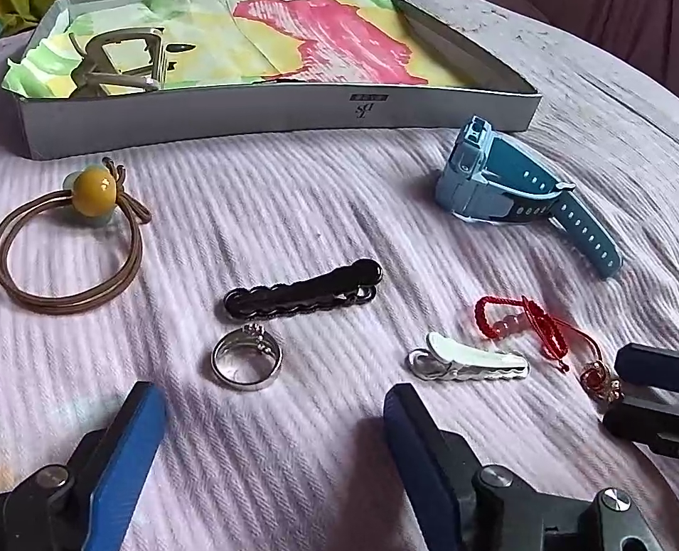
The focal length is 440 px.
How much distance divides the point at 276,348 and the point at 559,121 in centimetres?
31.8

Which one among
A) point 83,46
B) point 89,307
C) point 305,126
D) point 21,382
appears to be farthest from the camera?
point 83,46

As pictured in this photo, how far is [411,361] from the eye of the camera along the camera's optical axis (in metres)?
0.15

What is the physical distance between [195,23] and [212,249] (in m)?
0.28

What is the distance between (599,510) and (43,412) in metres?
0.13

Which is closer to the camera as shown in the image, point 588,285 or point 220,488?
point 220,488

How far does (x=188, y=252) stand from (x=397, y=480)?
0.10 m

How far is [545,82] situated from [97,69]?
1.254 feet

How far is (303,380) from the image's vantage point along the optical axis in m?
0.13

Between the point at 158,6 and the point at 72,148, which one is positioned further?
the point at 158,6

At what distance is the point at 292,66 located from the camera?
294 mm

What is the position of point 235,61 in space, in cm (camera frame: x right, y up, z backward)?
(-7.1, 15.6, -28.4)

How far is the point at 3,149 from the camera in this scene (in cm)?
16.4

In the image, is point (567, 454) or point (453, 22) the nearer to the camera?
point (567, 454)

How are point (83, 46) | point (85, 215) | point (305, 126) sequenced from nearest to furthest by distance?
point (85, 215)
point (305, 126)
point (83, 46)

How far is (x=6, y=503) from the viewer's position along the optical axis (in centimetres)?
5.4

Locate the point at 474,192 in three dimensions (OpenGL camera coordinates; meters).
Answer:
(0.065, 0.039, -0.200)

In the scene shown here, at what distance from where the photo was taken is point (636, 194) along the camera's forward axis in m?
0.25

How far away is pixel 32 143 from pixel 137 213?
81 millimetres

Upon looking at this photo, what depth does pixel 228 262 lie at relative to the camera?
153mm

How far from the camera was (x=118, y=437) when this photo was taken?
0.260 feet

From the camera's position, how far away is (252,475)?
3.88 inches

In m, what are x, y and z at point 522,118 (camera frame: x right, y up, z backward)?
(0.143, 0.118, -0.298)
